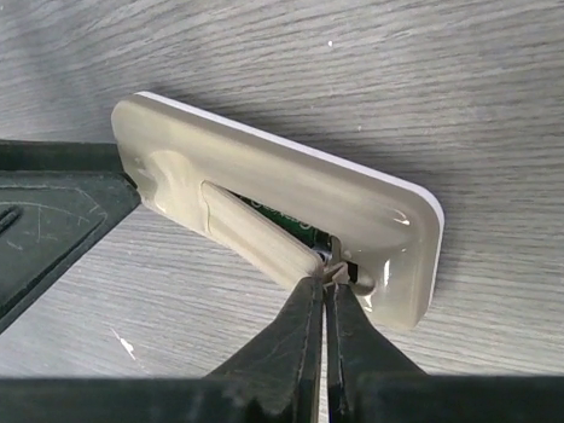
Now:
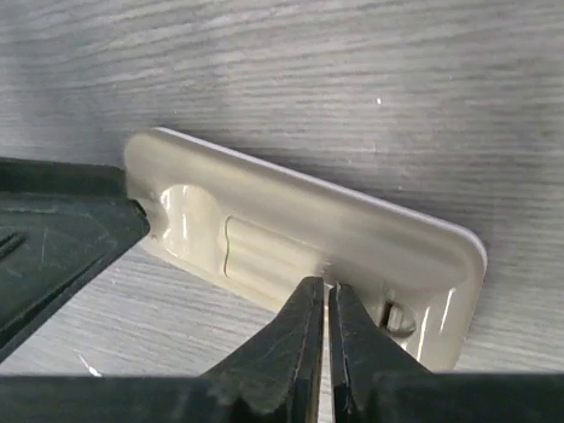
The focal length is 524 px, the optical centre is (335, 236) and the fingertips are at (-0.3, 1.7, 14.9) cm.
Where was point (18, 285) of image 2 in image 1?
[19, 257]
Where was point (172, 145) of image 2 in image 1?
[151, 110]
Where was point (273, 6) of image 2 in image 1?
out of view
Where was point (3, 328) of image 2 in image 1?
[9, 297]
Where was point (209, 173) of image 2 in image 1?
[185, 138]
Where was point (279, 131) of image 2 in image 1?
[248, 86]
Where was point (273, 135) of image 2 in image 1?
[243, 91]
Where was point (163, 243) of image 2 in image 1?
[157, 205]
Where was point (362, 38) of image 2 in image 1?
out of view
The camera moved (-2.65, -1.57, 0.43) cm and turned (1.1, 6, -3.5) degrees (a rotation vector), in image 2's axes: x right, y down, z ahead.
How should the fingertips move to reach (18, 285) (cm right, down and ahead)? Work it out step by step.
In image 1: (19, 257)
Lens distortion: small
Corrected for the turn = (19, 257) rotated by (-1.1, -6, 3.5) degrees = (-62, 246)
Shift in x = -62 - 18 = -80 px
Pixels from centre = -62 - 335 = -397 px
Depth = (focal length * move right - pixels from centre * move ahead) / shift = (524 * (-2.65) - (-397) * 0.43) / (-80) = (-1388.6 - (-170.71)) / (-80) = -1217.89 / (-80) = 15.2 cm
Right of the camera = (x - centre x) * depth / focal length = (18 - 335) * 15.2 / 524 = -9.2 cm
Down from the camera = (y - centre y) * depth / focal length = (285 - 236) * 15.2 / 524 = 1.4 cm
From the fingertips = (right, down, depth) - fingertips = (-9.2, 1.4, 15.2) - (-0.3, 1.7, 14.9) = (-8.9, -0.3, 0.3) cm
If I closed now, would that point be between the fingertips? no
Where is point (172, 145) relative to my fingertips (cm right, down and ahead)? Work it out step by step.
In image 1: (151, 110)
Lens distortion: small
Corrected for the turn = (151, 110) rotated by (-1.1, -6, 3.5) degrees = (96, 102)
Shift in x = 96 - 172 = -76 px
Pixels from centre = 96 - 335 = -239 px
Depth = (focal length * move right - pixels from centre * move ahead) / shift = (524 * (-2.65) - (-239) * 0.43) / (-76) = (-1388.6 - (-102.77)) / (-76) = -1285.83 / (-76) = 16.9 cm
Right of the camera = (x - centre x) * depth / focal length = (172 - 335) * 16.9 / 524 = -5.3 cm
Down from the camera = (y - centre y) * depth / focal length = (145 - 236) * 16.9 / 524 = -2.9 cm
From the fingertips = (right, down, depth) - fingertips = (-5.3, -2.9, 16.9) - (-0.3, 1.7, 14.9) = (-5.0, -4.6, 2.0) cm
If I closed now, would that point be between the fingertips? no
